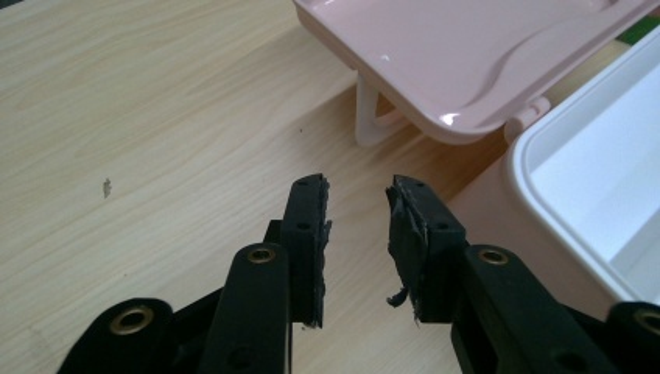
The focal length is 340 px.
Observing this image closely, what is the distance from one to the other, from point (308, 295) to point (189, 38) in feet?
1.030

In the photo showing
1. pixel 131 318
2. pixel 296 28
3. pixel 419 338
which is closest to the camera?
pixel 131 318

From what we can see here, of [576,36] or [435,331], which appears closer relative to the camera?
[576,36]

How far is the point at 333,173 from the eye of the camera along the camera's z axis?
0.910ft

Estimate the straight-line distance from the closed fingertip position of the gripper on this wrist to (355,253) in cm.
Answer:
15.0

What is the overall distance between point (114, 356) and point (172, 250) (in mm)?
212

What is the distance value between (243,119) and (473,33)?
0.187m

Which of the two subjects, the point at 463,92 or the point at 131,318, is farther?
the point at 463,92

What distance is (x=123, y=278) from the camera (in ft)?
0.781

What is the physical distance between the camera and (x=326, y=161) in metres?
0.280

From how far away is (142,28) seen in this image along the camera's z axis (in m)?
0.316

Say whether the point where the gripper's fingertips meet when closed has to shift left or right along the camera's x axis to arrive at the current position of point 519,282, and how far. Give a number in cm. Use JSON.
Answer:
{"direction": "right", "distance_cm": 2.5}

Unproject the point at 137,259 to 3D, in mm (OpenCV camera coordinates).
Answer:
(-138, 53, 243)

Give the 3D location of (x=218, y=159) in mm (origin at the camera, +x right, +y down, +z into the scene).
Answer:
(-89, -22, 274)

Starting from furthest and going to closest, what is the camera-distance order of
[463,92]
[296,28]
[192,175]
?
[296,28] → [192,175] → [463,92]

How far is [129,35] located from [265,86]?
139 millimetres

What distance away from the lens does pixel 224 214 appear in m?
0.259

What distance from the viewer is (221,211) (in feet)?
0.852

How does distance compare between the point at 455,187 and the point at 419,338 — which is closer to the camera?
the point at 419,338

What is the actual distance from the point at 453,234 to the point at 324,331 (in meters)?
0.186

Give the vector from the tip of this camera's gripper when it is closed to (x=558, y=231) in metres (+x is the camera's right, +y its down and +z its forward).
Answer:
(0.079, 0.011, 0.018)

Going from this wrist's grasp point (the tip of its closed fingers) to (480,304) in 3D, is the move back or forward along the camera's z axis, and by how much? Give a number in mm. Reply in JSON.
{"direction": "back", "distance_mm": 49}

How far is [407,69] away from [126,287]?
24.1cm

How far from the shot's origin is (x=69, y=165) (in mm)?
264

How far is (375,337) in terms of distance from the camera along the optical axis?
0.237 meters

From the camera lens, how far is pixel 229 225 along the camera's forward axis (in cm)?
25.6

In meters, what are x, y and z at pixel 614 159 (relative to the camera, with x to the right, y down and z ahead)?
(0.153, -0.014, 0.179)
